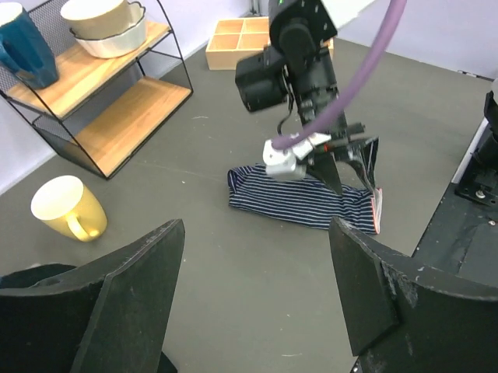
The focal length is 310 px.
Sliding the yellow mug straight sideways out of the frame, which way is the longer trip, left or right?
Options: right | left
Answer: right
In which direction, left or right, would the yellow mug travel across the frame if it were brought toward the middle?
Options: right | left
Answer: right
